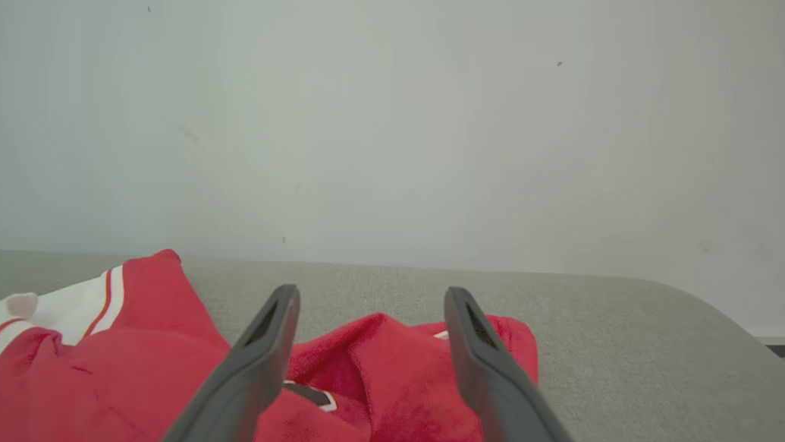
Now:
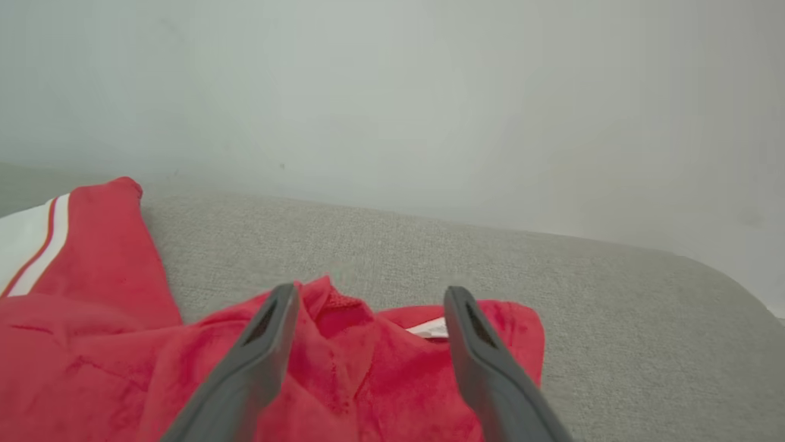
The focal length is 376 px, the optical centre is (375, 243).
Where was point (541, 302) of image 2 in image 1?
[527, 321]
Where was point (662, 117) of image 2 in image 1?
[606, 170]
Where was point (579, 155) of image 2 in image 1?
[543, 208]
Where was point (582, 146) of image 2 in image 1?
[544, 201]
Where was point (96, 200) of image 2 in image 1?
[146, 268]
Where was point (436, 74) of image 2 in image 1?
[413, 152]
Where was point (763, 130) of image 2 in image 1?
[692, 171]
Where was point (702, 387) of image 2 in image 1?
[671, 373]
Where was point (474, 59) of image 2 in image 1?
[443, 138]
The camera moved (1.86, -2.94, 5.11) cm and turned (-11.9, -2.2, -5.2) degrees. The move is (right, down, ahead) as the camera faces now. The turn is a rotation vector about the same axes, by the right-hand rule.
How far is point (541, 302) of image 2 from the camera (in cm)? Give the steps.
In image 1: (527, 321)
Lens distortion: small
With the camera's turn undone = (527, 321) rotated by (11.9, 2.2, 5.2) degrees = (536, 256)
Parallax in y = 256 - 302 = -46 px
Pixels from centre = 256 - 243 = 13 px
Depth = (focal length × move down - pixels from centre × move ahead) / parallax = (376 × (-2.94) - 13 × 5.11) / (-46) = (-1105.44 - 66.43) / (-46) = -1171.87 / (-46) = 25.5 cm
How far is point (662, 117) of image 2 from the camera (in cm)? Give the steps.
In image 1: (606, 170)
Lens distortion: too large to triangulate
Depth ≈ 47.3 cm
